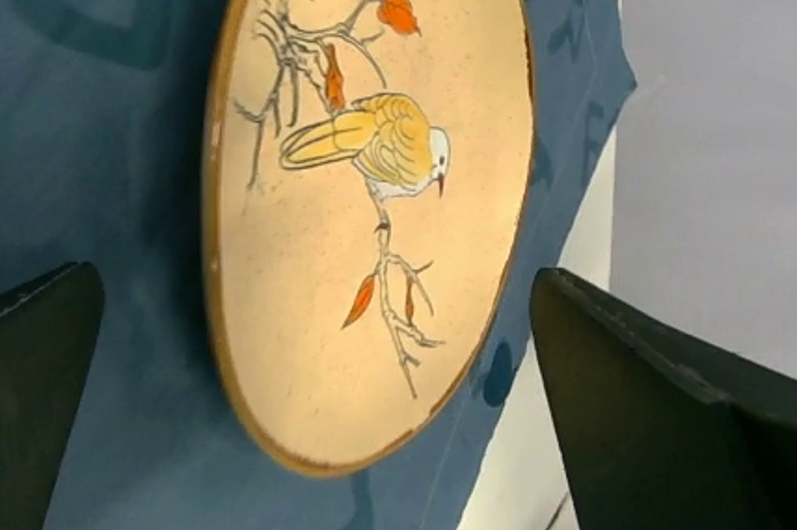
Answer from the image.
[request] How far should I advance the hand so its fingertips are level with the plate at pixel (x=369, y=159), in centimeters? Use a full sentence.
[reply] Along where the gripper points, the separation between its tips and the plate at pixel (x=369, y=159) is 8.5 cm.
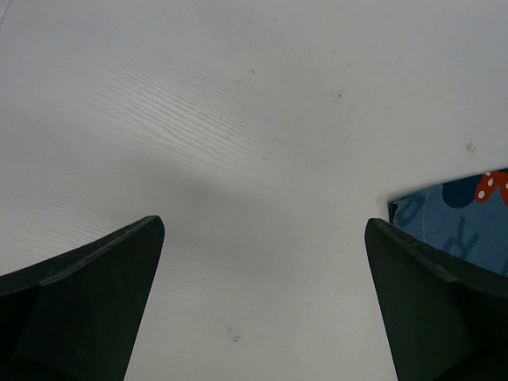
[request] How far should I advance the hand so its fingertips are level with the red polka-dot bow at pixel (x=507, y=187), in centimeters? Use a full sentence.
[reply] Along where the gripper points, the separation between its tips and the red polka-dot bow at pixel (x=507, y=187) is 20.0 cm.
